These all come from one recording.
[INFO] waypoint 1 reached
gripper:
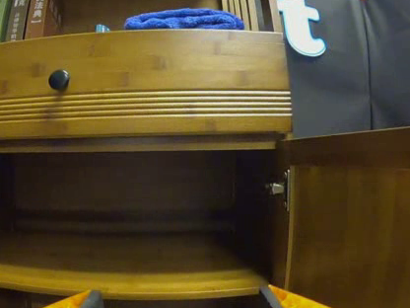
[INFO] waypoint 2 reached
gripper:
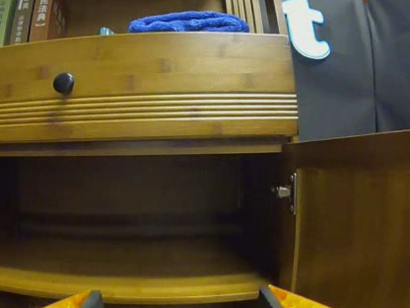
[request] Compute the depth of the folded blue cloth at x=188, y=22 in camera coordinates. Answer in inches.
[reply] Around 17.8 inches.
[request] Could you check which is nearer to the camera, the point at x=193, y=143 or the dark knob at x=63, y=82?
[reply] The dark knob at x=63, y=82.
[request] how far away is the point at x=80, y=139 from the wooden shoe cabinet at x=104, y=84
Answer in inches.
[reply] Around 3.0 inches.
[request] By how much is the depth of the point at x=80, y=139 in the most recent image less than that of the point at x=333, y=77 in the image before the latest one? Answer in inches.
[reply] 28.3 inches.
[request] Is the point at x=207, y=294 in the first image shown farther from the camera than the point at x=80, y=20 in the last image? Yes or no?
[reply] No.
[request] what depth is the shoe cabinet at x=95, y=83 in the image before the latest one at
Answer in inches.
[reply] Around 13.3 inches.
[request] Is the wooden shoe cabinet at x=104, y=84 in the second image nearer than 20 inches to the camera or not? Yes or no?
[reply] Yes.
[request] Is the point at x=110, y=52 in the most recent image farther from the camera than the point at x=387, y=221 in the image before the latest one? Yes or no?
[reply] Yes.
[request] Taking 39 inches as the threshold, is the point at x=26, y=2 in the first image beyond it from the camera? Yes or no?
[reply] No.
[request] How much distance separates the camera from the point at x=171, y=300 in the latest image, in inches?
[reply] Around 14.9 inches.
